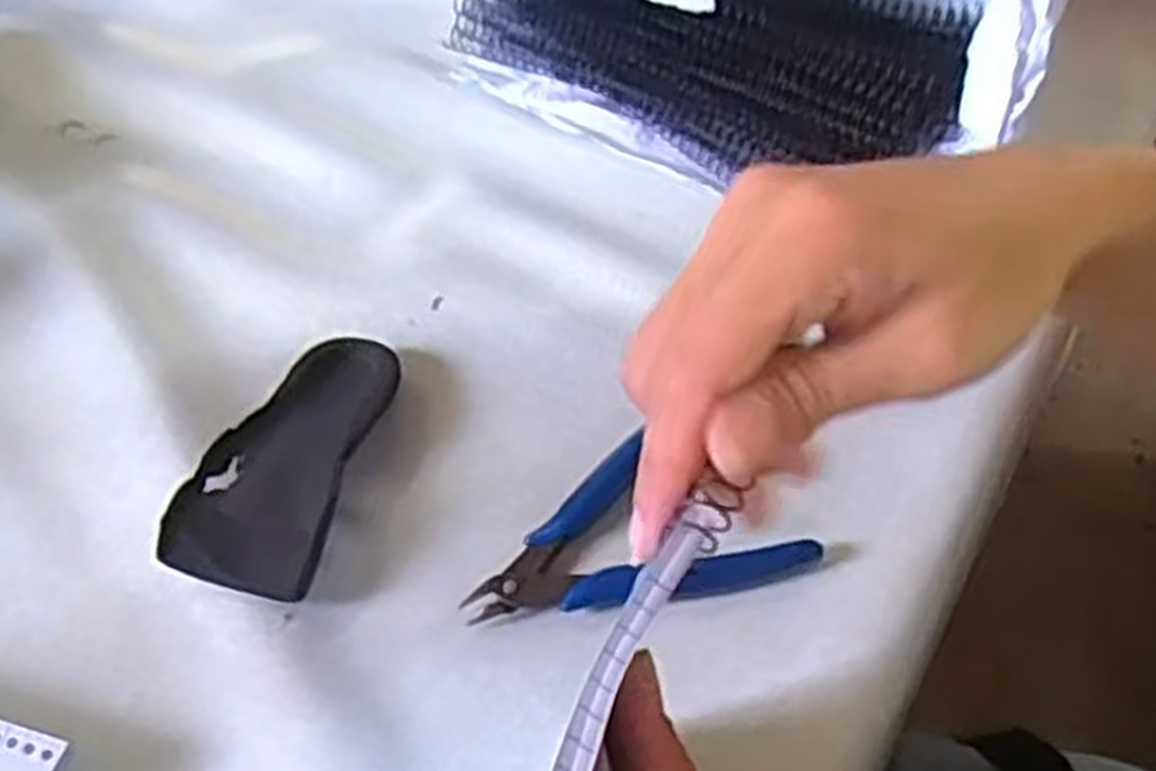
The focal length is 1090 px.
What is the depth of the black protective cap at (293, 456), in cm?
42.1
